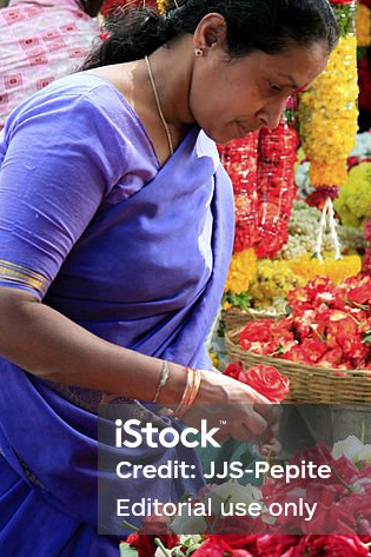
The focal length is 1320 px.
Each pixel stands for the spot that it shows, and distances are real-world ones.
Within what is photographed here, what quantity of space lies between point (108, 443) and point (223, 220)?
45 cm

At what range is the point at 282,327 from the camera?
3.38 metres

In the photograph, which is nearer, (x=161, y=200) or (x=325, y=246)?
(x=161, y=200)

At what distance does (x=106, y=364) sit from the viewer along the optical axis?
203 centimetres

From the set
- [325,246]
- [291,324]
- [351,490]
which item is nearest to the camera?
[351,490]

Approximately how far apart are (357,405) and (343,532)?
1.26 m

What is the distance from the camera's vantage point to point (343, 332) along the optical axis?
3.22 m

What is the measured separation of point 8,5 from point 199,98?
1.52 m

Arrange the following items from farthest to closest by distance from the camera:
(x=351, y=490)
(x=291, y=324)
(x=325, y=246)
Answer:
(x=325, y=246) → (x=291, y=324) → (x=351, y=490)

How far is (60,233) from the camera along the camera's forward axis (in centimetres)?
198

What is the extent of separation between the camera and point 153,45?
7.22ft

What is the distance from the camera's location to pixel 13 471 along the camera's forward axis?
219 cm

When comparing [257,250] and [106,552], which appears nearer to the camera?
[106,552]

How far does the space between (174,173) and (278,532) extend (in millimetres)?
604

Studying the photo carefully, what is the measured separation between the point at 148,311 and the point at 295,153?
1.65 meters

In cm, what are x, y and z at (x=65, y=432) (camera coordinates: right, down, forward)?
(-19, 25, 211)

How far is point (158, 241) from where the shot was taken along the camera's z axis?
2.12 metres

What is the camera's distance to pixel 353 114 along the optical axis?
3.66m

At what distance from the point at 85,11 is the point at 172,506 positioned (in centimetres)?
183

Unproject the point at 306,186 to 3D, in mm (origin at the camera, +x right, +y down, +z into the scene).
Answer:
(422, -320, 4589)

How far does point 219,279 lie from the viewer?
2313 millimetres

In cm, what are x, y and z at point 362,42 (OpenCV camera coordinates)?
(61, -81, 454)
